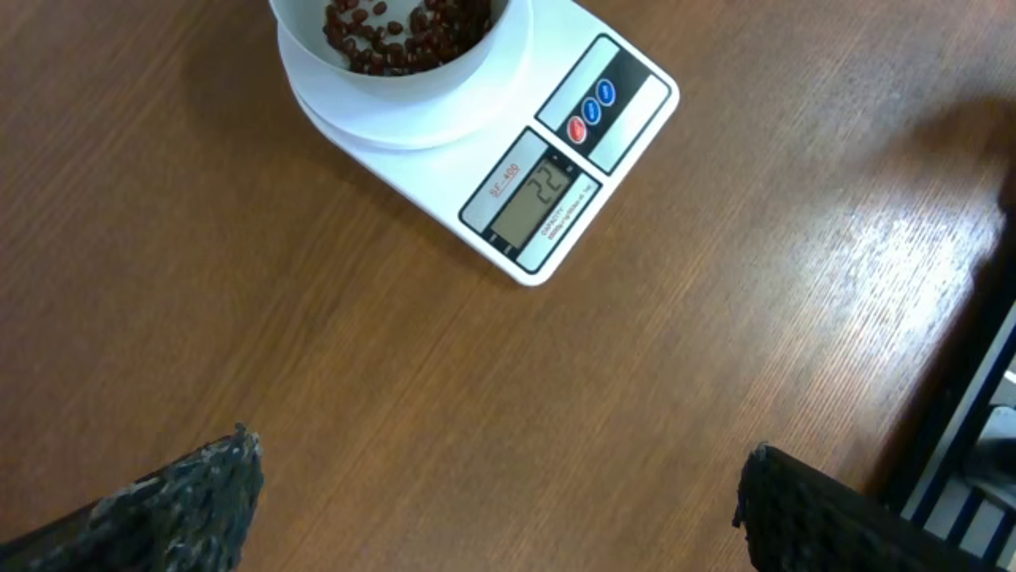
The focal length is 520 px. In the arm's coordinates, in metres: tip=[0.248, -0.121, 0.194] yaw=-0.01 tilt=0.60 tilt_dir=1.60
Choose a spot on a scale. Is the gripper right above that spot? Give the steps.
Scale: pixel (510, 153)
Spot straight below the gripper: (516, 397)
Offset right in the image ≈ -0.003 m
Offset up in the image ≈ 0.138 m
Image right, in the arm's axes = (cos(yaw), sin(yaw)) = (cos(-0.01), sin(-0.01)) = (1.000, -0.010)
Image up, in the arm's axes = (-sin(yaw), cos(yaw)) = (0.010, 1.000)
Move = offset right × image right + offset up × image up = -0.003 × (1.000, -0.010) + 0.138 × (0.010, 1.000) = (-0.002, 0.138) m
Target = tip + move = (0.248, -0.121) + (-0.002, 0.138) = (0.246, 0.017) m
Length of the move = √((-0.002)² + 0.138²) = 0.138 m
Lined up (within 0.02 m)? 0.138 ≥ 0.02, so no
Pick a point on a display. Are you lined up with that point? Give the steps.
Display: pixel (537, 196)
Spot straight below the gripper: (516, 397)
Offset right in the image ≈ 0.012 m
Offset up in the image ≈ 0.113 m
Image right, in the arm's axes = (cos(yaw), sin(yaw)) = (cos(-0.01), sin(-0.01)) = (1.000, -0.010)
Image up, in the arm's axes = (-sin(yaw), cos(yaw)) = (0.010, 1.000)
Move = offset right × image right + offset up × image up = 0.012 × (1.000, -0.010) + 0.113 × (0.010, 1.000) = (0.013, 0.113) m
Target = tip + move = (0.248, -0.121) + (0.013, 0.113) = (0.261, -0.008) m
Length of the move = √(0.013² + 0.113²) = 0.114 m
Lined up (within 0.02 m)? 0.114 ≥ 0.02, so no
